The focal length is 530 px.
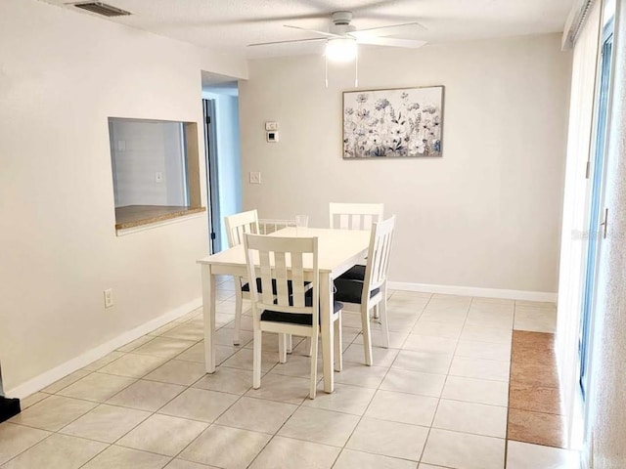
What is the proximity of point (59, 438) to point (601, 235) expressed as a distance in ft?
8.45

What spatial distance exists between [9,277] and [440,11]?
121 inches

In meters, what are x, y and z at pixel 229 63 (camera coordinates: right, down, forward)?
(-0.78, -1.61, 4.97)

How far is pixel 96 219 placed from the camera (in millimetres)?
3488

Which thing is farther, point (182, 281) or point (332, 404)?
point (182, 281)

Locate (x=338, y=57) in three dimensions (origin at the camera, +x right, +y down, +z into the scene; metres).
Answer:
(0.16, -1.11, 3.33)

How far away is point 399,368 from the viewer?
3.29 metres

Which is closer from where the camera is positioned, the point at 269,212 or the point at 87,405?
the point at 87,405

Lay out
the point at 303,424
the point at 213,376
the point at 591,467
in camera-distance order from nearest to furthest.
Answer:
the point at 591,467
the point at 303,424
the point at 213,376

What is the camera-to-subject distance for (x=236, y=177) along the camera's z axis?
22.6 ft

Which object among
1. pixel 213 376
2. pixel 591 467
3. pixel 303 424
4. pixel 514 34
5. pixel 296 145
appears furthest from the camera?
pixel 296 145

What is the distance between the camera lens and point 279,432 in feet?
8.41

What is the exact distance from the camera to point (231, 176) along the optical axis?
267 inches

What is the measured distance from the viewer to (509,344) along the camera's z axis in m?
3.65

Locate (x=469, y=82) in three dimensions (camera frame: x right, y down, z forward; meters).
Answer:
(1.33, -1.30, 4.54)

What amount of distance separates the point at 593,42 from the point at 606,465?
1743mm

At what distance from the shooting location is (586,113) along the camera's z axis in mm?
2387

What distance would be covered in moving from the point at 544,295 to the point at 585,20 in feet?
8.08

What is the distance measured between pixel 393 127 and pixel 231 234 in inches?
77.1

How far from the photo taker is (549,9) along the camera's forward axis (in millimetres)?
3492

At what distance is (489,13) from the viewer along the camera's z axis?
3570 mm

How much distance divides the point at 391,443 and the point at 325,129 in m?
3.29

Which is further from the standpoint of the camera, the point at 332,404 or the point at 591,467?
the point at 332,404
